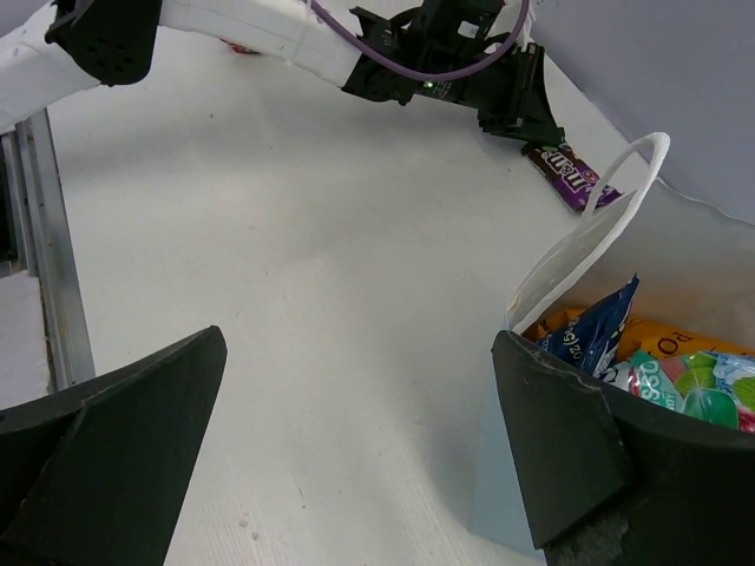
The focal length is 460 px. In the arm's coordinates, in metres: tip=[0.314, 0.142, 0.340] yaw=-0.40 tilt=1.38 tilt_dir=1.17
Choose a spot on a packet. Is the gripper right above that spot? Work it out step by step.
Packet: at (585, 342)
Where the gripper would land: (363, 470)
Gap right in the image ≈ 0.132 m
Gap up in the image ≈ 0.047 m
Image right, in the arm's axes = (cos(yaw), sin(yaw)) = (cos(-0.40), sin(-0.40)) = (0.921, -0.389)
Image up, in the arm's axes = (-sin(yaw), cos(yaw)) = (0.389, 0.921)
Move = gap right * image right + gap up * image up = 0.132 * (0.921, -0.389) + 0.047 * (0.389, 0.921) = (0.140, -0.008) m
New position = tip + move = (0.314, 0.142) + (0.140, -0.008) = (0.454, 0.134) m
Length of the move = sqrt(0.140^2 + (-0.008)^2) = 0.140 m
Lined up (within 0.02 m)? 0.140 >= 0.02, so no
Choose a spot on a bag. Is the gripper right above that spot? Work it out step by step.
Bag: at (688, 252)
Where the gripper would land: (363, 470)
Gap right in the image ≈ 0.194 m
Gap up in the image ≈ 0.096 m
Image right, in the arm's axes = (cos(yaw), sin(yaw)) = (cos(-0.40), sin(-0.40)) = (0.921, -0.389)
Image up, in the arm's axes = (-sin(yaw), cos(yaw)) = (0.389, 0.921)
Move = gap right * image right + gap up * image up = 0.194 * (0.921, -0.389) + 0.096 * (0.389, 0.921) = (0.216, 0.013) m
New position = tip + move = (0.314, 0.142) + (0.216, 0.013) = (0.530, 0.155) m
Length of the move = sqrt(0.216^2 + 0.013^2) = 0.216 m
Lined up (within 0.02 m)? 0.216 >= 0.02, so no
